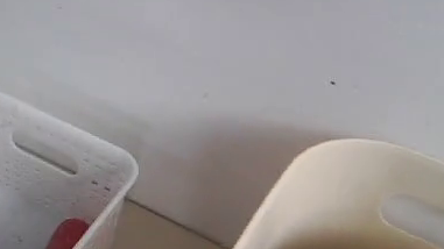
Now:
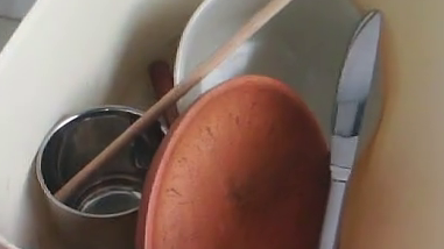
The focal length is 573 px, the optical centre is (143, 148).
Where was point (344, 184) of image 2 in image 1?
out of view
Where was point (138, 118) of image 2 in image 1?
out of view
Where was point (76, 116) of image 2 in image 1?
out of view
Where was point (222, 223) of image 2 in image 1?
out of view
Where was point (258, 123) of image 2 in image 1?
out of view
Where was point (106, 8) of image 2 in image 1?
out of view
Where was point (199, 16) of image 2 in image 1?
out of view
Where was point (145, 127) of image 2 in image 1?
out of view
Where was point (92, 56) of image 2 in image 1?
out of view
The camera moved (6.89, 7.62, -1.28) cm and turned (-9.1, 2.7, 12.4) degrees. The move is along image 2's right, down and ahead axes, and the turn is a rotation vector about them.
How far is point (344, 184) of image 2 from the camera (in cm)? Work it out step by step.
Match in image 1: out of view, so can't triangulate
Estimated depth ≈ 30.7 cm
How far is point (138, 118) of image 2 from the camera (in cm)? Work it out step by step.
Match in image 1: out of view, so can't triangulate
Estimated depth ≈ 28.7 cm
